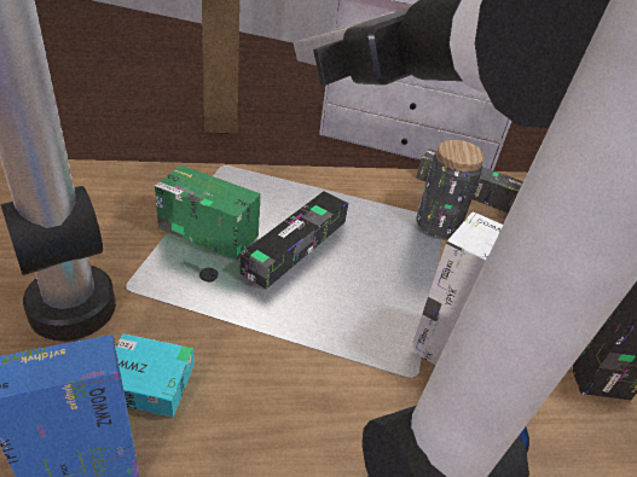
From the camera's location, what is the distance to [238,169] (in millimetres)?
929

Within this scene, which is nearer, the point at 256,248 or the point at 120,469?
the point at 120,469

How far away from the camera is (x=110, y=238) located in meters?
0.77

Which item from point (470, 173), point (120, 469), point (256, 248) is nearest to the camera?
point (120, 469)

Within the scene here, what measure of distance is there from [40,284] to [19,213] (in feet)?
0.33

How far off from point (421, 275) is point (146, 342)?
1.237 feet

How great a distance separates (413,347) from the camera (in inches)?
26.23

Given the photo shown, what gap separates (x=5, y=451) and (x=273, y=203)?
531 millimetres

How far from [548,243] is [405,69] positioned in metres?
0.17

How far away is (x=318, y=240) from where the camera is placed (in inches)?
31.27

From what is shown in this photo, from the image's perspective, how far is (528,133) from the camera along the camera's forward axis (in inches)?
106.25

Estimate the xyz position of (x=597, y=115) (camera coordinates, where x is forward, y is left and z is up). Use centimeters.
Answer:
(20.8, -10.0, 4.4)

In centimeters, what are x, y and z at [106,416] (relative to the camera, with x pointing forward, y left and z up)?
(42.9, 16.6, -13.9)

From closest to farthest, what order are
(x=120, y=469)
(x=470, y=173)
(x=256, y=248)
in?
(x=120, y=469) < (x=256, y=248) < (x=470, y=173)

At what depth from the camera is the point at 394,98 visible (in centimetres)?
227.1

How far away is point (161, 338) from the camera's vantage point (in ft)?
2.11

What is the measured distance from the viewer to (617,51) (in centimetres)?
19.7

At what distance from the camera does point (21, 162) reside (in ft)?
1.62

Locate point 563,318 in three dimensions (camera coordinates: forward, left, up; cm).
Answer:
(25.9, -11.0, -3.6)

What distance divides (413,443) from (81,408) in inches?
9.63

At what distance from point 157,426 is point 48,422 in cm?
16.4
